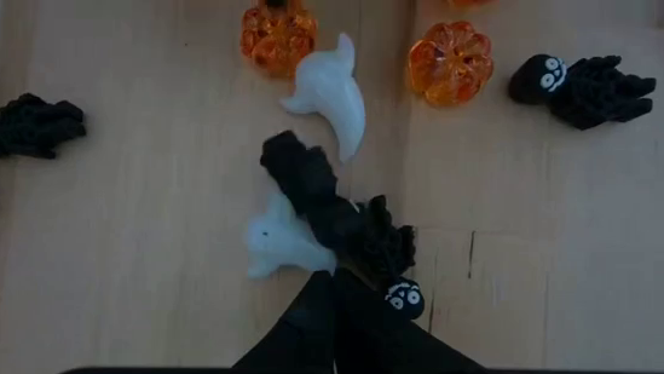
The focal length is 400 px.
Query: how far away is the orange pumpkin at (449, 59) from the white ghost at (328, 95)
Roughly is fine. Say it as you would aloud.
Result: four centimetres
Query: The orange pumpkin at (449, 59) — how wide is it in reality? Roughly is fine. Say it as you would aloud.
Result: two centimetres
